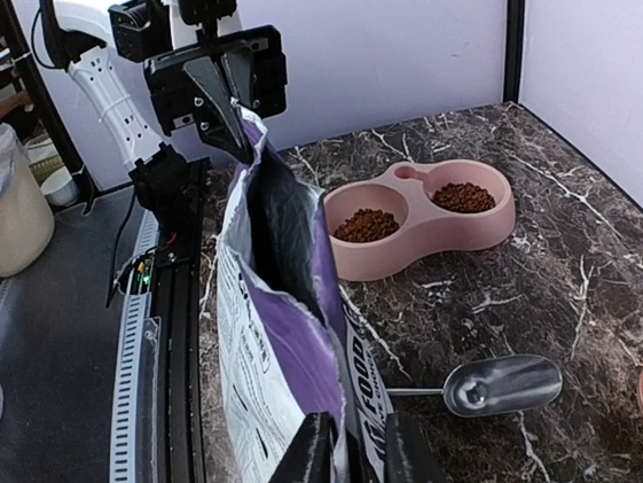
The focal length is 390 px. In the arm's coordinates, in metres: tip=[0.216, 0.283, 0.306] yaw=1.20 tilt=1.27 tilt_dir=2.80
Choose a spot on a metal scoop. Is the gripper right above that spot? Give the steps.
Metal scoop: at (518, 382)
Spot straight below the gripper: below the image
Gap right in the image ≈ 0.130 m
Gap up in the image ≈ 0.113 m
Image right, in the arm's axes = (cos(yaw), sin(yaw)) = (cos(1.20), sin(1.20)) = (0.362, 0.932)
Image up, in the arm's axes = (-sin(yaw), cos(yaw)) = (-0.932, 0.362)
Move = gap right * image right + gap up * image up = 0.130 * (0.362, 0.932) + 0.113 * (-0.932, 0.362) = (-0.058, 0.162) m
Goal = tip + move = (0.216, 0.283) + (-0.058, 0.162) = (0.158, 0.445) m
Distance to move = sqrt((-0.058)^2 + 0.162^2) = 0.172 m
Lined up (within 0.02 m)? 0.172 >= 0.02, so no
